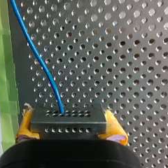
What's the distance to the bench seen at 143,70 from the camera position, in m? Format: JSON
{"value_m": 0.330}
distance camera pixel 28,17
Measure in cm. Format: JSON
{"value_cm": 33.3}
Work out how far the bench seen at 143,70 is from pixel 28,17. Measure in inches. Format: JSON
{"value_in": 7.8}
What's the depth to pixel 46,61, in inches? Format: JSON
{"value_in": 13.8}
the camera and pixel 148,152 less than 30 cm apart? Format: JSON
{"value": false}
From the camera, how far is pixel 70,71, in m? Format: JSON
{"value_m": 0.349}
